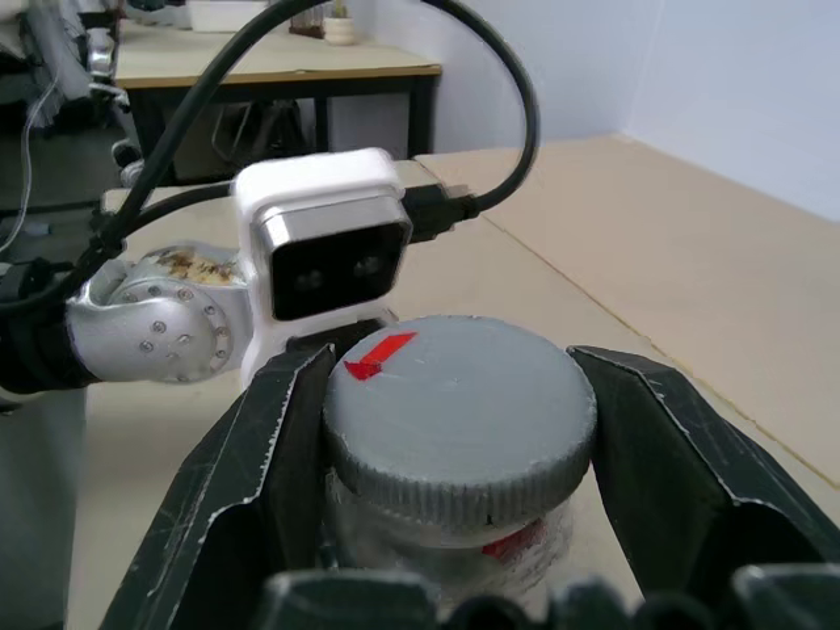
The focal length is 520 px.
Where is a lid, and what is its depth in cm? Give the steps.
Position in the image: (460, 419)
Endpoints: (325, 400), (590, 443)
Apparent size = √((590 - 325)² + (443 - 400)²) = 268 px
Physical size ≈ 4.3 cm
Depth = focal length × physical size / apparent size = 520 × 4.3 / 268 = 8.3 cm
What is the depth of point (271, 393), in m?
0.074
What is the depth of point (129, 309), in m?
0.218
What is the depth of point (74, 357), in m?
0.232
